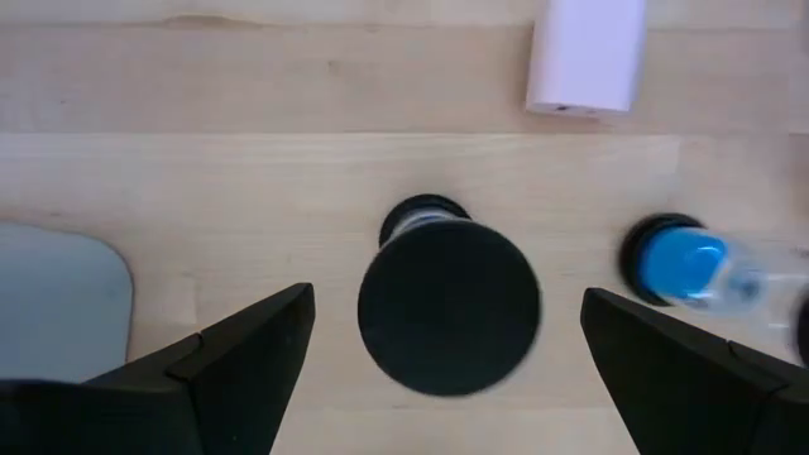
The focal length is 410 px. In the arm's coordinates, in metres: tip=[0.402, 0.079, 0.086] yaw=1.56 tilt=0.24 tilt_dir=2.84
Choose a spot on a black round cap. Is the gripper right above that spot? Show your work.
Black round cap: pixel (448, 315)
Going straight down, the gripper lands at: (446, 302)
Offset right in the image ≈ -0.002 m
Offset up in the image ≈ 0.001 m
Image right, in the arm's axes = (cos(yaw), sin(yaw)) = (cos(1.56), sin(1.56)) = (0.011, 1.000)
Image up, in the arm's axes = (-sin(yaw), cos(yaw)) = (-1.000, 0.011)
Move = offset right × image right + offset up × image up = -0.002 × (0.011, 1.000) + 0.001 × (-1.000, 0.011) = (-0.001, -0.002) m
Goal = tip + move = (0.402, 0.079) + (-0.001, -0.002) = (0.401, 0.077) m
Distance to move = √((-0.001)² + (-0.002)²) = 0.002 m
Lined up (within 0.02 m)? 0.002 < 0.02, so yes
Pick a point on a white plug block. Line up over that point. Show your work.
White plug block: pixel (590, 30)
Going straight down, the gripper lands at: (446, 302)
Offset right in the image ≈ 0.066 m
Offset up in the image ≈ 0.092 m
Image right, in the arm's axes = (cos(yaw), sin(yaw)) = (cos(1.56), sin(1.56)) = (0.011, 1.000)
Image up, in the arm's axes = (-sin(yaw), cos(yaw)) = (-1.000, 0.011)
Move = offset right × image right + offset up × image up = 0.066 × (0.011, 1.000) + 0.092 × (-1.000, 0.011) = (-0.091, 0.067) m
Goal = tip + move = (0.402, 0.079) + (-0.091, 0.067) = (0.311, 0.146) m
Distance to move = √((-0.091)² + 0.067²) = 0.113 m
Lined up before moving (within 0.02 m)? 0.113 ≥ 0.02, so no
